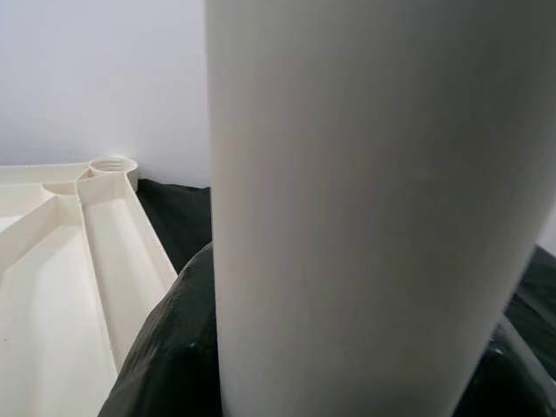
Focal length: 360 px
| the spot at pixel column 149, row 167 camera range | 17.0 inches |
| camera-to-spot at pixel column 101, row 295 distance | 10.9 inches |
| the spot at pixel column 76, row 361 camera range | 8.8 inches |
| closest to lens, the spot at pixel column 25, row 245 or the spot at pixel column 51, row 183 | the spot at pixel column 25, row 245 |
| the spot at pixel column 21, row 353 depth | 9.3 inches |
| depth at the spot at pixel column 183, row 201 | 17.9 inches |
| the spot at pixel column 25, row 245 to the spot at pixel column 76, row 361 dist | 6.4 inches |
